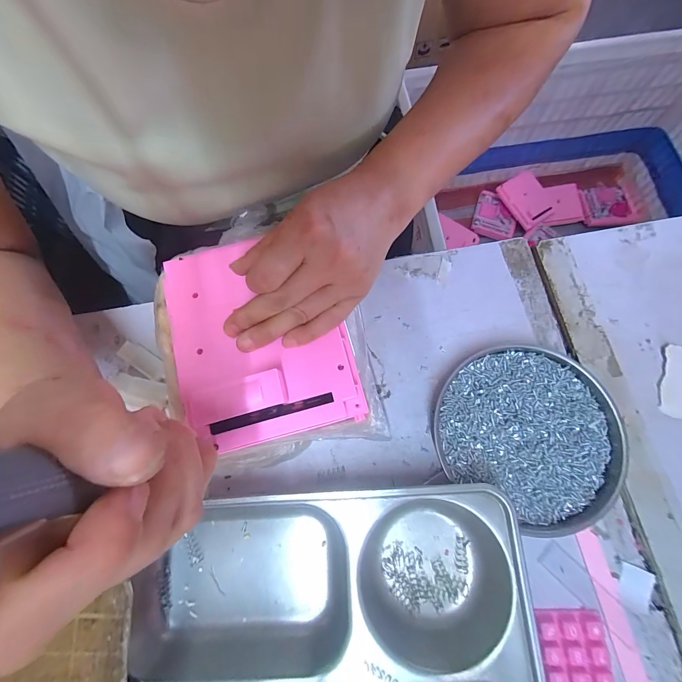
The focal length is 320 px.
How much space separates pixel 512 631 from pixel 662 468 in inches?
6.66

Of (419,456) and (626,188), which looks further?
(626,188)

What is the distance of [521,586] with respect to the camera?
20.7cm

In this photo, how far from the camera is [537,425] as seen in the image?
0.259m

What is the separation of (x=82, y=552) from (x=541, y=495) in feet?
0.908

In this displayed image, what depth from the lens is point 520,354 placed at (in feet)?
0.875

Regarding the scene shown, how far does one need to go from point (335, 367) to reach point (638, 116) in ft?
4.062

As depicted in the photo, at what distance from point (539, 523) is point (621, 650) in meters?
0.096

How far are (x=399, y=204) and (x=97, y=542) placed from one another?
0.788 ft

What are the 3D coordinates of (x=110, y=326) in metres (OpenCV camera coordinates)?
(-0.217, -0.013, 0.304)

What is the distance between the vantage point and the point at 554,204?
1007 millimetres

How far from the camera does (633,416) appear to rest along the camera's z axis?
26.0cm

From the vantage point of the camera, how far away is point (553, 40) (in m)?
0.247

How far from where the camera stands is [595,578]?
237 mm

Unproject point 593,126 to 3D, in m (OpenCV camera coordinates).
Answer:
(0.729, -0.619, 0.929)

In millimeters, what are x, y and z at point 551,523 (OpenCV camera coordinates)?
(154, 133, 235)

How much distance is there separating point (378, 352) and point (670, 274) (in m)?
0.273

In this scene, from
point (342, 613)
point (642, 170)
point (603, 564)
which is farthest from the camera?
point (642, 170)

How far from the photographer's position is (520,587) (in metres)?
0.207

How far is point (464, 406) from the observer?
266mm

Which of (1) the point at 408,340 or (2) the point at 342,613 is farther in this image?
(1) the point at 408,340

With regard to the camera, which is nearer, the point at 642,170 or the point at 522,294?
the point at 522,294

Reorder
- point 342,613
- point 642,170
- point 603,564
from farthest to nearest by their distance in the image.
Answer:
point 642,170 → point 603,564 → point 342,613
